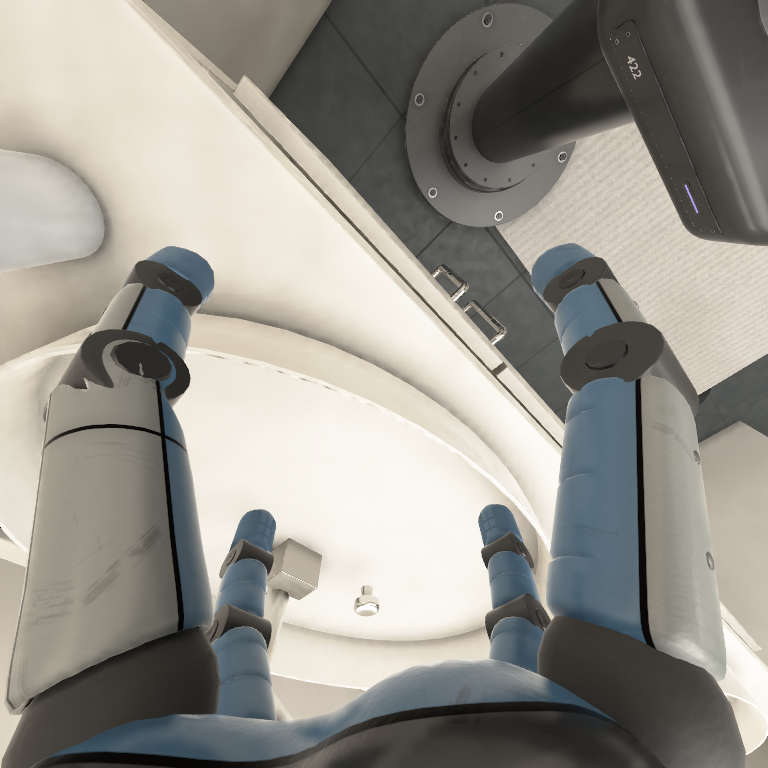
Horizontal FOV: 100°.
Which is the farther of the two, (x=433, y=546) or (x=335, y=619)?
(x=335, y=619)

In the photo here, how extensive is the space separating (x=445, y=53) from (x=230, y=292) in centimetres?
95.0

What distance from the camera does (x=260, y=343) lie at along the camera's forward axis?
0.826ft

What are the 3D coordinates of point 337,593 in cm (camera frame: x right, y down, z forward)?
(-7.4, 33.3, 51.3)

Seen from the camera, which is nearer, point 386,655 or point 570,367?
point 570,367

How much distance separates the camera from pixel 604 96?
385 mm

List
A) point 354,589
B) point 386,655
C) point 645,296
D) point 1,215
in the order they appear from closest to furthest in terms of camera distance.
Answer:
point 1,215 < point 354,589 < point 386,655 < point 645,296

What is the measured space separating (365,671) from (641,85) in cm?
78.9

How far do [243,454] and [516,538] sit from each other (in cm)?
31.4

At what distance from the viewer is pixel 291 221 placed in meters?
0.259

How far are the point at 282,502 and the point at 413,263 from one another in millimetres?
337

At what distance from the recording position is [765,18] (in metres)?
0.214

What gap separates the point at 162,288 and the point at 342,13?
114.4 cm

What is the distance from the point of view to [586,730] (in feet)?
0.075

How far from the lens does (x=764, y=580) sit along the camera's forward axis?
1.121 meters

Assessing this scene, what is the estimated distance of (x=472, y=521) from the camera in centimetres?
43.8

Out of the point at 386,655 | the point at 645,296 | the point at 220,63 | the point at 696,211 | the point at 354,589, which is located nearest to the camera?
the point at 696,211

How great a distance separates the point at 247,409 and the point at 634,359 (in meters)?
0.341

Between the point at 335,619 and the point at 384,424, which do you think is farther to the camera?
the point at 335,619

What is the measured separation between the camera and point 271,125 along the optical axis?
0.316 meters

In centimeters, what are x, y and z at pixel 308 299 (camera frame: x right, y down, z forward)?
(-6.8, -7.6, 29.0)

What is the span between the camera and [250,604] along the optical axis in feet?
0.384

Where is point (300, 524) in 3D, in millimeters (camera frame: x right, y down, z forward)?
(-112, 188, 430)
